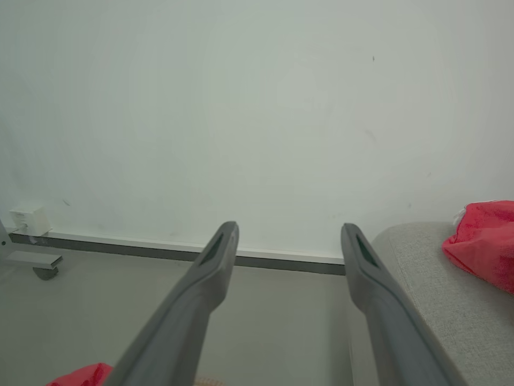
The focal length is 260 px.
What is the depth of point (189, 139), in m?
0.668
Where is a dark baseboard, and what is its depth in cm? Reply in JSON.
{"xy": [323, 268], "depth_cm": 81.1}
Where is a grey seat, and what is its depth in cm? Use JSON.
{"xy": [488, 325], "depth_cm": 25.7}
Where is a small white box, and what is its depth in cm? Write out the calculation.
Position in the image: (28, 216)
Endpoints: (25, 206), (36, 236)
Apparent size = sqrt((36 - 25)^2 + (236 - 206)^2) = 32 px
Physical size: about 9.9 cm
Distance = focal length * physical size / apparent size = 260 * 9.9 / 32 = 80.4 cm
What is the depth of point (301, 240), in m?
0.778
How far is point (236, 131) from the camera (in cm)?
64.6
